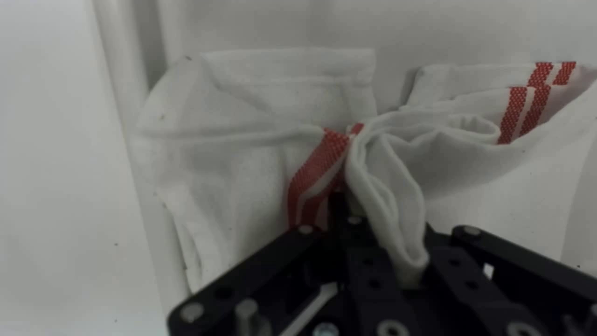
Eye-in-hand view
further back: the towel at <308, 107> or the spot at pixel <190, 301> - the towel at <308, 107>
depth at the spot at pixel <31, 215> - 0.174 metres
